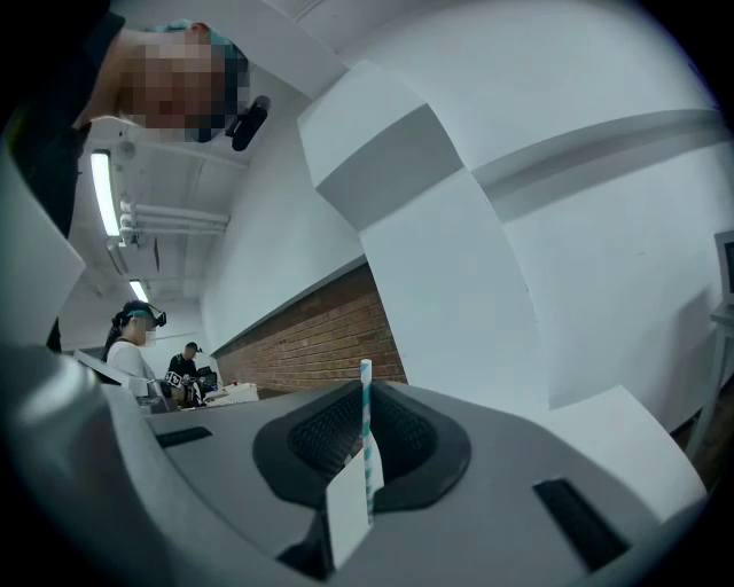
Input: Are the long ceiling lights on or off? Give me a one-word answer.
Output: On
Input: Camera distance of pixel (314,231), in m? Just the number.
Output: 0.809
Input: What is the depth value of the straw at pixel (365,419), in m? Just the number.
Output: 0.098
Input: Estimate the real-world distance between the straw at pixel (365,419) and pixel (385,339). Measure in m. Just the number.
Output: 0.703
Input: what is distance between pixel (314,231) and pixel (251,362)
Measure in m. Just the number.
Output: 1.818
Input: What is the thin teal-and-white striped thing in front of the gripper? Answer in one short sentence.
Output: It is a striped drinking straw.
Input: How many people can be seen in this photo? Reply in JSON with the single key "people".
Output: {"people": 3}
